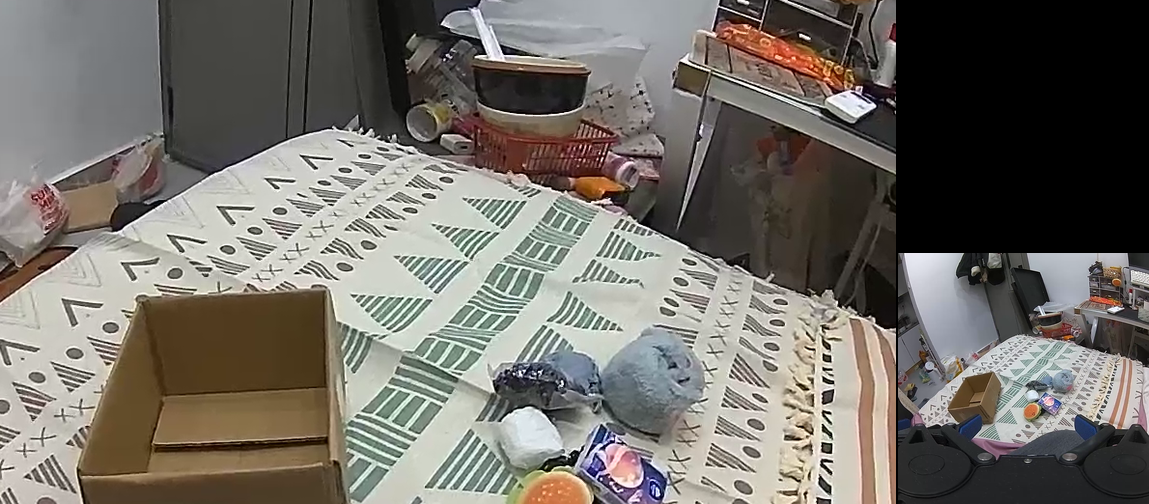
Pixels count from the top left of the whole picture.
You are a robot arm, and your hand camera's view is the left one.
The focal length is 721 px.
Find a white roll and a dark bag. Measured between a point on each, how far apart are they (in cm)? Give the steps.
White roll: pixel (528, 434), depth ~ 51.8 cm
Dark bag: pixel (540, 379), depth ~ 53.1 cm
Offset across the image ~ 4.2 cm
Depth offset = 53.1 - 51.8 = 1.3 cm
Total distance = sqrt(offset across the image**2 + depth offset**2) = sqrt(4.2**2 + 1.3**2) = 4.4 cm
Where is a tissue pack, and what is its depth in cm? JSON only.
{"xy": [624, 468], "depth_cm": 49.1}
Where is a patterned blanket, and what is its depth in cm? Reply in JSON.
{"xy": [483, 265], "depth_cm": 75.2}
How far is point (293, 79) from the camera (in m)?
1.61
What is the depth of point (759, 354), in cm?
66.3
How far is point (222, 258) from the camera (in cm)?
74.6
